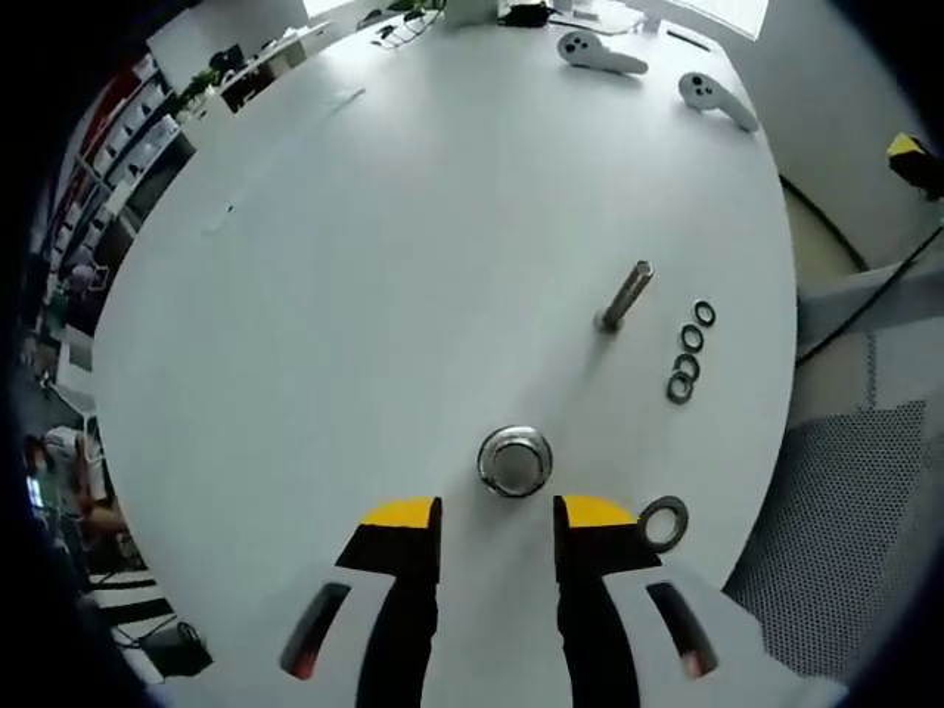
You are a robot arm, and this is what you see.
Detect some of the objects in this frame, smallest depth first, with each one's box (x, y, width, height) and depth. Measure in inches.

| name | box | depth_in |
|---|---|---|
| metal ring | [637, 496, 52, 57] | 5.7 |
| silver metal cylinder | [478, 426, 75, 73] | 6.2 |
| metal ring | [667, 370, 28, 34] | 6.4 |
| silver metal cylinder | [594, 261, 61, 72] | 6.6 |
| metal ring | [693, 299, 24, 28] | 6.9 |

